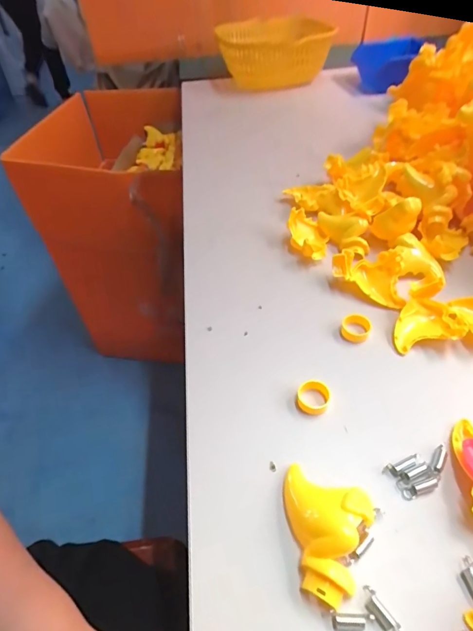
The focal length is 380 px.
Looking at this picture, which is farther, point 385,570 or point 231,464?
point 231,464

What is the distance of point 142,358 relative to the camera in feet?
3.85

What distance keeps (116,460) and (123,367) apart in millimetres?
298

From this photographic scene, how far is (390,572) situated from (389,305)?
8.75 inches

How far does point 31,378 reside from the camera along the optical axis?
47.85 inches

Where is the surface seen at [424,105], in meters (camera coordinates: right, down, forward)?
(0.230, -0.258, 0.468)

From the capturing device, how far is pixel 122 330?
1.11 metres

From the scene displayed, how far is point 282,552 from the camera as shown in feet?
0.80

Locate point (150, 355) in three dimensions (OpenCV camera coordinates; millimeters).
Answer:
(-259, 120, 1151)

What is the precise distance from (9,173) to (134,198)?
0.999ft

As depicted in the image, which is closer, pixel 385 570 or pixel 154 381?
pixel 385 570

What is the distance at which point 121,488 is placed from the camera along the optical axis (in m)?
1.21

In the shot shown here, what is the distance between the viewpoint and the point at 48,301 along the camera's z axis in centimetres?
130.0

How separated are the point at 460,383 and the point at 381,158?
0.28 meters

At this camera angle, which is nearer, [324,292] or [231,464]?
[231,464]

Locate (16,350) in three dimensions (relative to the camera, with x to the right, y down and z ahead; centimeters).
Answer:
(-73.5, 11.8, 127.2)

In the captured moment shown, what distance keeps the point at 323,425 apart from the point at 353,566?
0.304 feet

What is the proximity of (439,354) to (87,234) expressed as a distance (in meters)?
0.77

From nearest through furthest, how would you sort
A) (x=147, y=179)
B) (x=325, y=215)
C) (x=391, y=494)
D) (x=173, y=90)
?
(x=391, y=494) < (x=325, y=215) < (x=147, y=179) < (x=173, y=90)

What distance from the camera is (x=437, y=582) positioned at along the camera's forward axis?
225mm

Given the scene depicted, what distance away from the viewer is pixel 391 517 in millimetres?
248

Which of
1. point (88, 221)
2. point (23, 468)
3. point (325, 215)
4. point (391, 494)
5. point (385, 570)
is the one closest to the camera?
point (385, 570)

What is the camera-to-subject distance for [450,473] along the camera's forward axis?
0.871ft
